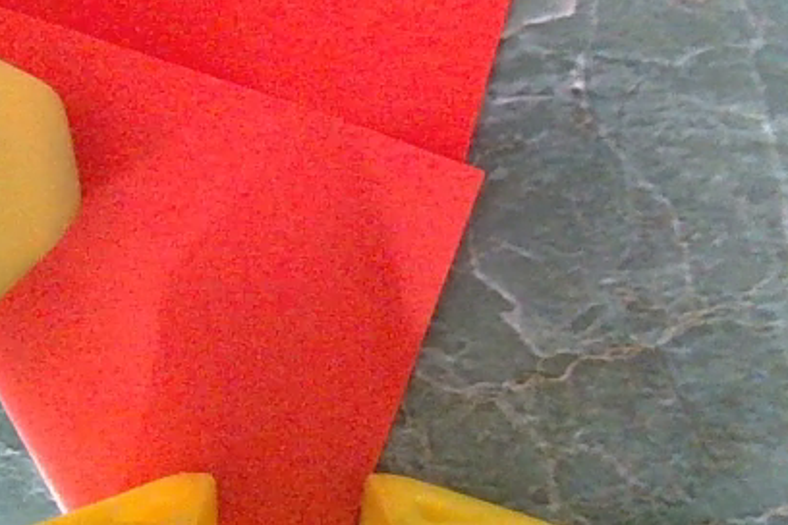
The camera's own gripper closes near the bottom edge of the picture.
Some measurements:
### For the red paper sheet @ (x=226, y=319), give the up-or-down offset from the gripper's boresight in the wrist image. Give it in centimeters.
Estimate: 2.3 cm up.

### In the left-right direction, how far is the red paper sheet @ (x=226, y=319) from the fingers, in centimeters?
It comes to 0.8 cm to the left.

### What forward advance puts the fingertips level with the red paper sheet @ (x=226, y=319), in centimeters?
Approximately 0.8 cm.

